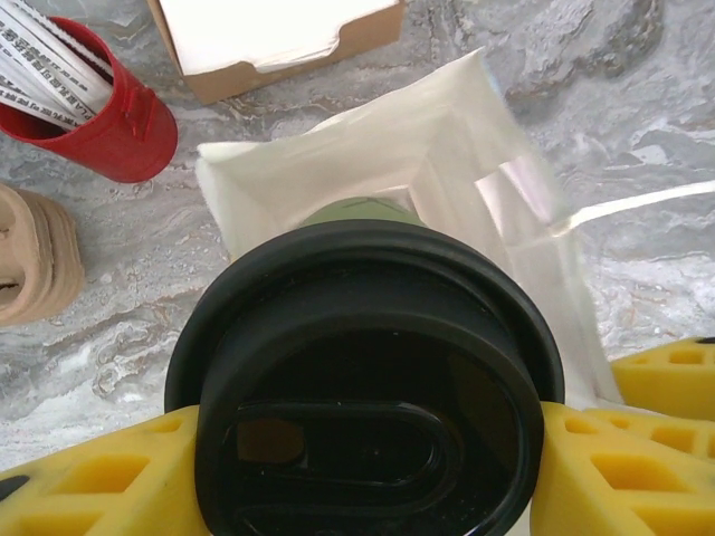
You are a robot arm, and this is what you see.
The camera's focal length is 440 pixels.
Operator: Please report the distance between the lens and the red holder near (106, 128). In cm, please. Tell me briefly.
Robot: About 32.5 cm from the camera.
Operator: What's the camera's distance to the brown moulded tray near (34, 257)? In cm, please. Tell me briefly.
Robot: Looks like 31.9 cm.
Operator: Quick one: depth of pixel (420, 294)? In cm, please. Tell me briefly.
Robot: Close to 8.0 cm.
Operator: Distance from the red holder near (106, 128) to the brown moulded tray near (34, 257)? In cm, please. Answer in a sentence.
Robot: I get 10.9 cm.
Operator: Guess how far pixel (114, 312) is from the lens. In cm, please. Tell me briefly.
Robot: Approximately 41.6 cm.
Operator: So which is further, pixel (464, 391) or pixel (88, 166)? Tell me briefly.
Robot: Probably pixel (88, 166).
